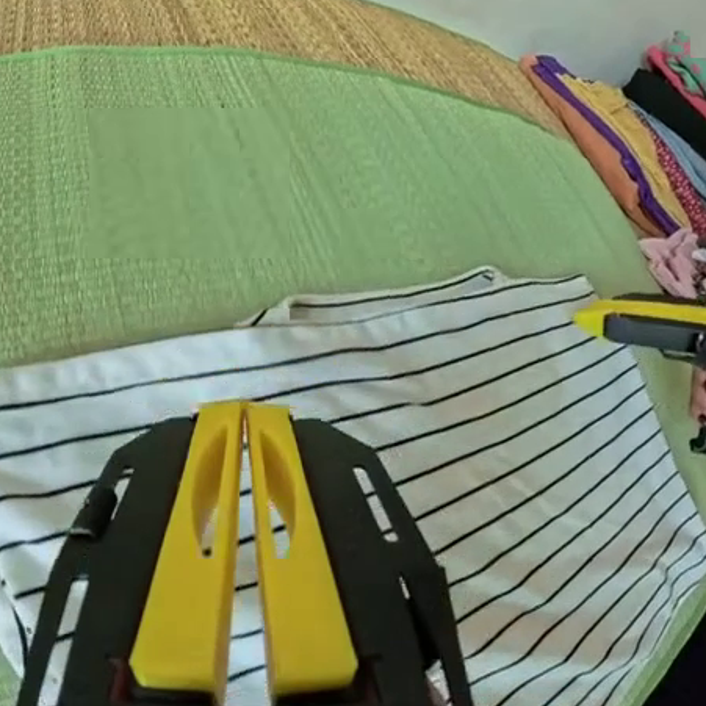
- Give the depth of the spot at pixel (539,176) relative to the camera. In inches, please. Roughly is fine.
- roughly 33 in
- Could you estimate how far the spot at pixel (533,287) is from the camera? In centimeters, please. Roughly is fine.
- roughly 58 cm
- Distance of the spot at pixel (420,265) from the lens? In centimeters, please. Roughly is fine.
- roughly 51 cm
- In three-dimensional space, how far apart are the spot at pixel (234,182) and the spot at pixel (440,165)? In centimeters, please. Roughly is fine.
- roughly 35 cm
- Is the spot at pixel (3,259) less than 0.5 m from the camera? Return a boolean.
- true
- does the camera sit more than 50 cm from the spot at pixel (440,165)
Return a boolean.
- true
